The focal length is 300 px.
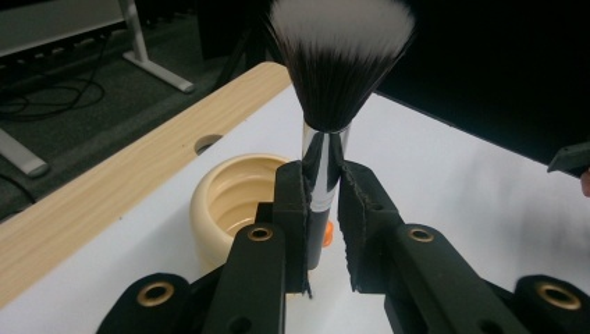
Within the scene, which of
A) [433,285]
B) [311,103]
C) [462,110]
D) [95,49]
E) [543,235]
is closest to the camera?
[433,285]

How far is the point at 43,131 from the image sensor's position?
1.293 m

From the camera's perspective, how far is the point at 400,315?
6.6 cm

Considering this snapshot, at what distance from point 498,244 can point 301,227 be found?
35.4cm

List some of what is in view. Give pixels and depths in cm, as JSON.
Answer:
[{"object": "upright makeup brush", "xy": [338, 77], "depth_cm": 7.6}, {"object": "cream ringed cup", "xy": [230, 202], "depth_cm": 27.1}]

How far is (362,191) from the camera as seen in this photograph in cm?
8.5

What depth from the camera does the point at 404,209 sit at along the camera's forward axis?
354 mm

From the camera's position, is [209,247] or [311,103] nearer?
[311,103]

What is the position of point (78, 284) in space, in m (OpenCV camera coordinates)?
(-0.184, 0.100, 0.255)

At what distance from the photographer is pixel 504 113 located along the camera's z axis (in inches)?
18.70

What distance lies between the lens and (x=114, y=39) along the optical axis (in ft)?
6.041

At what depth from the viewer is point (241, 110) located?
1.554ft

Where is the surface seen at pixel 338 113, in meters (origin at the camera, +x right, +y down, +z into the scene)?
(0.012, -0.015, 0.082)

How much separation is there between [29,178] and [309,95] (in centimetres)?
145.7

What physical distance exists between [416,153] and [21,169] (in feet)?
4.489

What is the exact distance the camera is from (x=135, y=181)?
0.359 metres

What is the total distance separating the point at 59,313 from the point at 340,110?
0.939 ft

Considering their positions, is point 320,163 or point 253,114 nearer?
point 320,163
